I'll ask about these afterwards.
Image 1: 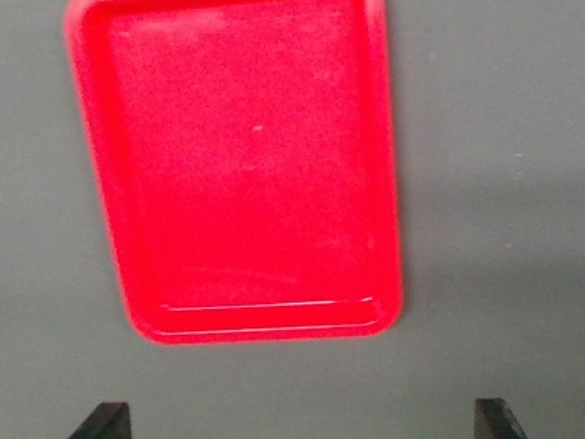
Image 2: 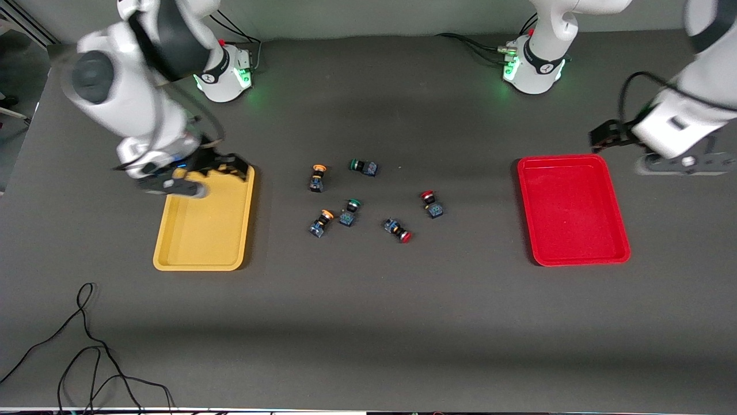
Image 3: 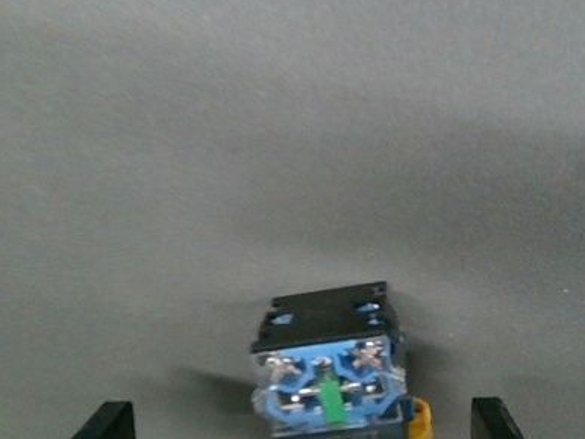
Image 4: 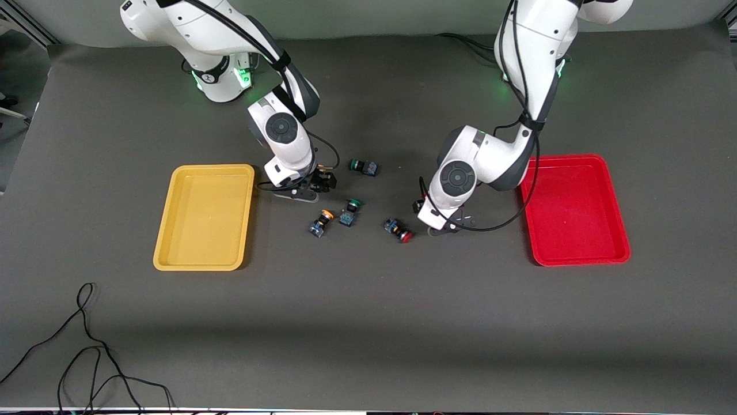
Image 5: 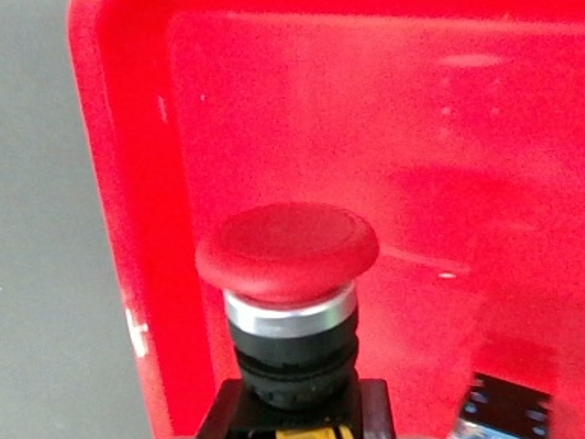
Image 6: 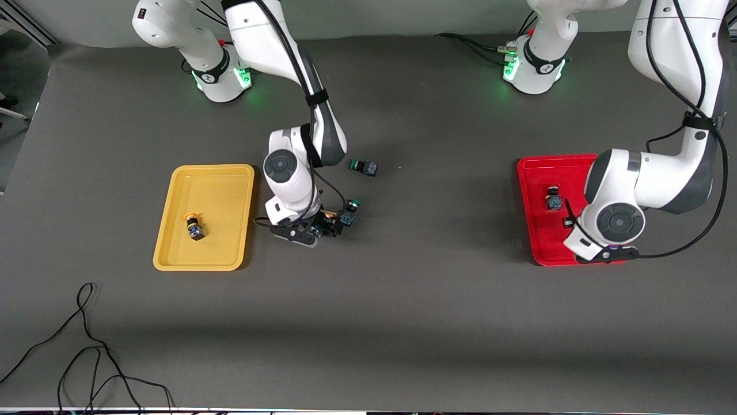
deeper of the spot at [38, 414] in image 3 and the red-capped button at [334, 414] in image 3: The spot at [38, 414] in image 3.
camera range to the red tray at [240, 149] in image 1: 54.4cm.
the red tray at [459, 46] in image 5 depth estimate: 19.1cm.
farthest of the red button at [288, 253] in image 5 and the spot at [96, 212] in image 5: The spot at [96, 212] in image 5.
